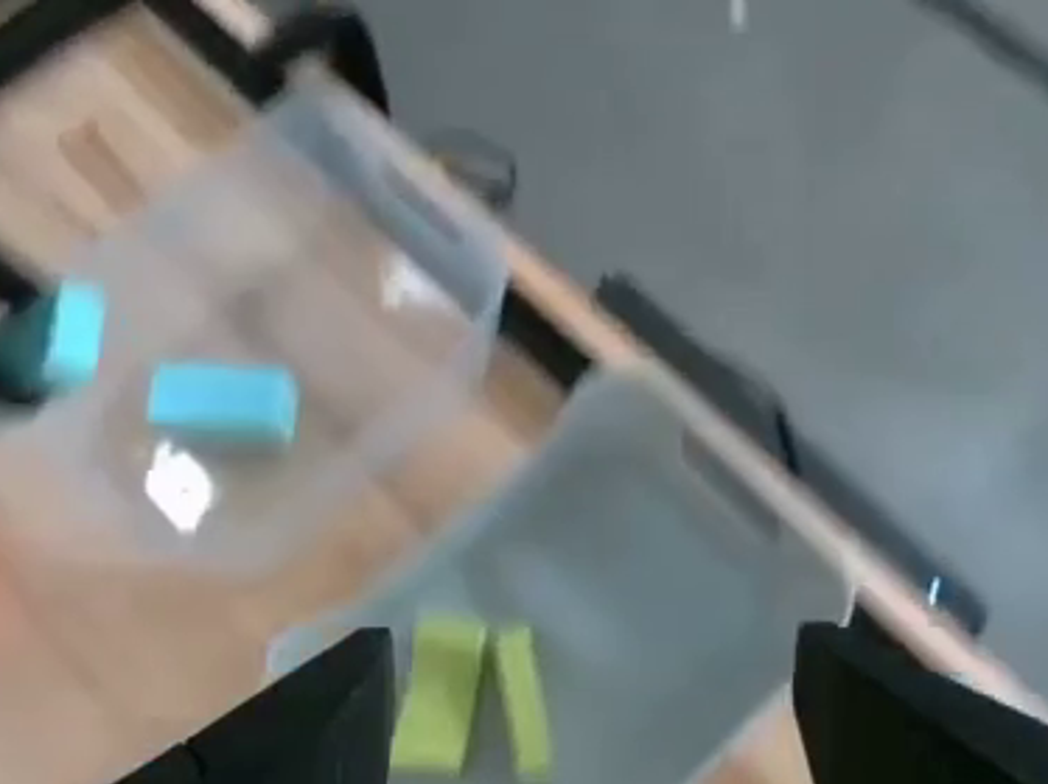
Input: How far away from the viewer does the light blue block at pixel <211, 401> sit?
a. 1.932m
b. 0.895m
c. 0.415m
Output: c
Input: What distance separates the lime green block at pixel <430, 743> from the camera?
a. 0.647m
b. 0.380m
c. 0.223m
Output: b
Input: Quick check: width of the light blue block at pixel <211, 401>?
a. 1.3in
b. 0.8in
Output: a
